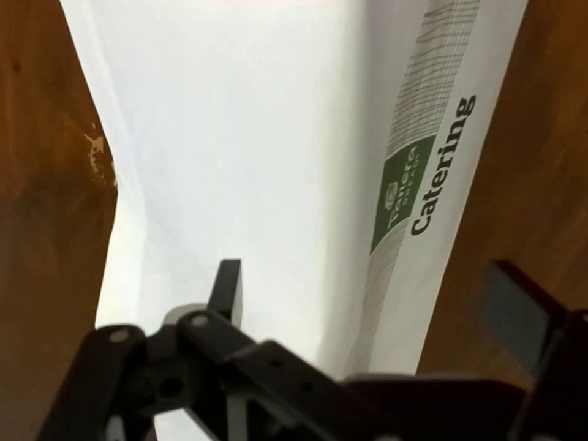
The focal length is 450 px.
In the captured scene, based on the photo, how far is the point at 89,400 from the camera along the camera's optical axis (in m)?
0.085

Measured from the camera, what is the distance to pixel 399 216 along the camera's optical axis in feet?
1.090

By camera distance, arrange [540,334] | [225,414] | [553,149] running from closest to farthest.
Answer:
[225,414]
[540,334]
[553,149]

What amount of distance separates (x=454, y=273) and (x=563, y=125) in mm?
173

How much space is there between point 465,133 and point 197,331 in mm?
291

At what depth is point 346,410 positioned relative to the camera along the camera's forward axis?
0.249 ft

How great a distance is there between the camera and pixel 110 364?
96mm

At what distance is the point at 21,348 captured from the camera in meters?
0.535

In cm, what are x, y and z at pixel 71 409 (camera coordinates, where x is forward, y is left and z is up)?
(8.3, 4.2, -3.5)

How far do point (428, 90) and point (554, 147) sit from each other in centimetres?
18.6

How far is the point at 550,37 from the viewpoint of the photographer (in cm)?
34.0

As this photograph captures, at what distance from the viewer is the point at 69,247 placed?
445 millimetres

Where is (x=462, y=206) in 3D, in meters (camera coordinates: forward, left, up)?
(0.417, -0.154, 0.013)

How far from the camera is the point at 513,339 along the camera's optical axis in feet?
0.468

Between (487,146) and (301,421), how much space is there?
36.7 cm

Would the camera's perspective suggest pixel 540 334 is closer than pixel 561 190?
Yes

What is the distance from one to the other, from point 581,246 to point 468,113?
0.224 meters

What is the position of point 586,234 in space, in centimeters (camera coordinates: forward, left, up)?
(44.4, -28.1, -1.4)

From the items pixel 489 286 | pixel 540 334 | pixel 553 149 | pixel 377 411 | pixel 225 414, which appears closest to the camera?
pixel 377 411

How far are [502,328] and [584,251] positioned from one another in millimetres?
374

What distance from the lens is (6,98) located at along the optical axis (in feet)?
1.185

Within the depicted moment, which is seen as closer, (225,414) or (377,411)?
(377,411)

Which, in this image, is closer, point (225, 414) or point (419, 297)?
point (225, 414)
